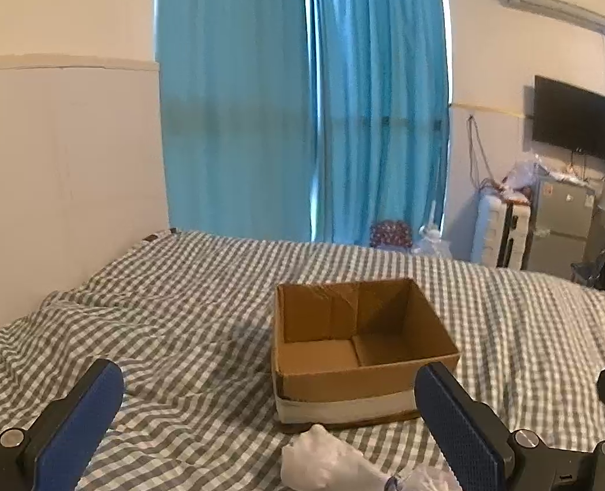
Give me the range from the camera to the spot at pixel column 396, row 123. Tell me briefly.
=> Around 2.27 meters.
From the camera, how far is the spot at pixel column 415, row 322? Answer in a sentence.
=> It's about 0.50 meters away.
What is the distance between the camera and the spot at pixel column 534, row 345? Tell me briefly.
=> Looks like 0.48 meters.
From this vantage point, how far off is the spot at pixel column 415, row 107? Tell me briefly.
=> Depth: 2.19 meters.
